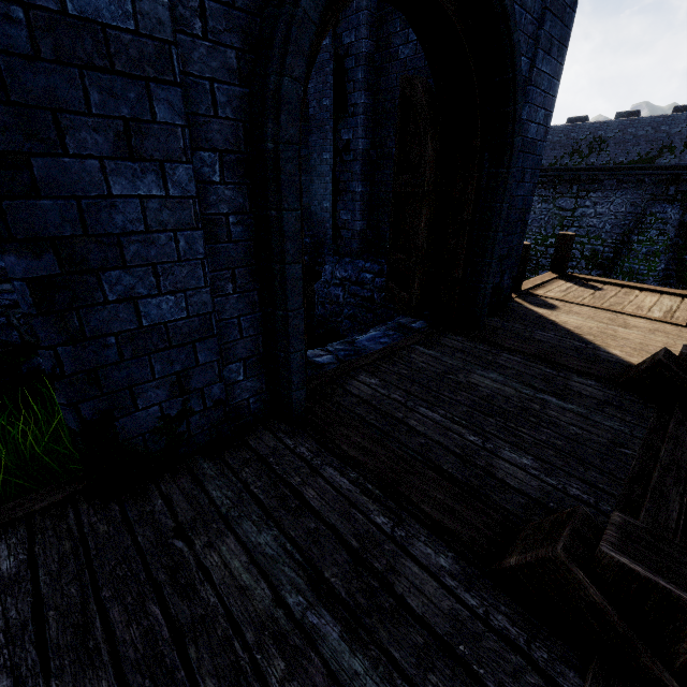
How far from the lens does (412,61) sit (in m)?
5.68

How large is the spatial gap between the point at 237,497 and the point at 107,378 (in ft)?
3.71

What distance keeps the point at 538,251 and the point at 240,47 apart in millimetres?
28831

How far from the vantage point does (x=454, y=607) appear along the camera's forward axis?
175cm

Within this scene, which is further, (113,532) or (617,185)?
(617,185)

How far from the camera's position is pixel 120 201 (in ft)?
6.12

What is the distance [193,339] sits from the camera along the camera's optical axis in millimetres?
2391

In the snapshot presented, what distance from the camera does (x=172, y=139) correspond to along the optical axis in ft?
6.35

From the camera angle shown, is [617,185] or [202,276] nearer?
[202,276]

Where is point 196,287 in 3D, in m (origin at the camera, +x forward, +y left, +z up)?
(2.29, 0.98, 0.38)

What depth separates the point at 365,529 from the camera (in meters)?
2.14

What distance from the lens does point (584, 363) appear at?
420 centimetres

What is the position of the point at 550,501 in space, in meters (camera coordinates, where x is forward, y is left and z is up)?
(2.36, -1.42, -1.09)

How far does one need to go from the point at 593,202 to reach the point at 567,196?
1.63 meters

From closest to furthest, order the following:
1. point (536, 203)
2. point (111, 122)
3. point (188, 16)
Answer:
point (111, 122), point (188, 16), point (536, 203)

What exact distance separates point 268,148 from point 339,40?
594 cm

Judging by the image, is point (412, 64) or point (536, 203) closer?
point (412, 64)

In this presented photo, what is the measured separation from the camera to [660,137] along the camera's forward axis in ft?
63.6

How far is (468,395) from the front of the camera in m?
3.56

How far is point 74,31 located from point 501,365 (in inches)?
174

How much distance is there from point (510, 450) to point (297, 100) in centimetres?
298

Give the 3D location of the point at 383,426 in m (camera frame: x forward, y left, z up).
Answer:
(3.07, -0.36, -0.74)

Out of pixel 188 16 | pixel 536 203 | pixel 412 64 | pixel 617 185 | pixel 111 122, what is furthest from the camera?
pixel 536 203
